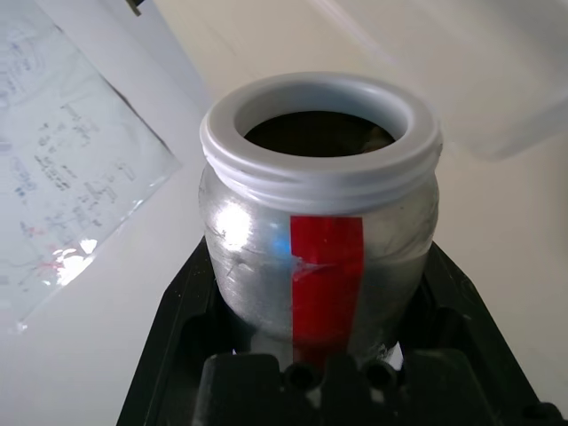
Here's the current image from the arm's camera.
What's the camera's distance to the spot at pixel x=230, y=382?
~61 millimetres

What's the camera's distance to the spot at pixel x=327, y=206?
~61 millimetres

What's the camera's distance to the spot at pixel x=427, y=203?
~71 millimetres

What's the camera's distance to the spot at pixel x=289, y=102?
~87 millimetres

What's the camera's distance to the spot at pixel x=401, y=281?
~73 millimetres

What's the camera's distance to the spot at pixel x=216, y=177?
~71 millimetres

